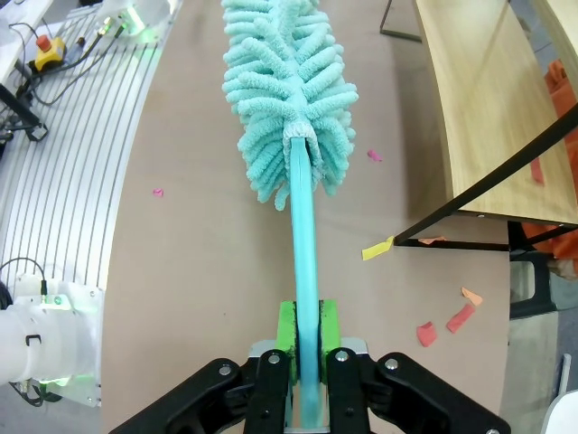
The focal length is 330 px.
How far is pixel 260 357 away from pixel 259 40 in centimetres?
15.1

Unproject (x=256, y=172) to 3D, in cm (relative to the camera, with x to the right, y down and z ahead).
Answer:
(-1.1, -2.7, 16.3)

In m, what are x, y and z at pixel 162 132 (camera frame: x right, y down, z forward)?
(-0.187, -0.149, 0.488)

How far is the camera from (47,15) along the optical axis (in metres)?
0.70

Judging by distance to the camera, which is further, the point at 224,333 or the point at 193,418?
the point at 224,333

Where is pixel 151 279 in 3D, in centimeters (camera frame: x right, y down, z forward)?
(-18.2, 7.6, 44.0)

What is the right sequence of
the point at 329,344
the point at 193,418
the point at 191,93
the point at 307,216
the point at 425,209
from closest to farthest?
the point at 193,418 → the point at 329,344 → the point at 307,216 → the point at 425,209 → the point at 191,93

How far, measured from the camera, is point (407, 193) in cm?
42.1

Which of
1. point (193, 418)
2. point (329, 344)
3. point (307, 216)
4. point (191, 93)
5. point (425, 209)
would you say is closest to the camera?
point (193, 418)

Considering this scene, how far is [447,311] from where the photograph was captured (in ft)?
1.25

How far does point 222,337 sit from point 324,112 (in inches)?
13.57

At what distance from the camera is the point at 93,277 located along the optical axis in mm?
576

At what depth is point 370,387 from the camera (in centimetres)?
9.6

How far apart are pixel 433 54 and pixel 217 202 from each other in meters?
0.33

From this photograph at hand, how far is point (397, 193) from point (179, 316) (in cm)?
33.8

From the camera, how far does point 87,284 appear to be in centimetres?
57.1

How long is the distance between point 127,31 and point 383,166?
72.2cm

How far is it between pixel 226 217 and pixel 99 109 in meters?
0.47

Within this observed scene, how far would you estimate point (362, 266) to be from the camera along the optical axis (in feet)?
1.34

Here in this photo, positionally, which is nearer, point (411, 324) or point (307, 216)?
point (307, 216)

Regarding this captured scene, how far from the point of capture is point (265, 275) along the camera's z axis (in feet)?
1.38

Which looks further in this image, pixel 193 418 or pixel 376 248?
pixel 376 248

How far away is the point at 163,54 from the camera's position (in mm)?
525
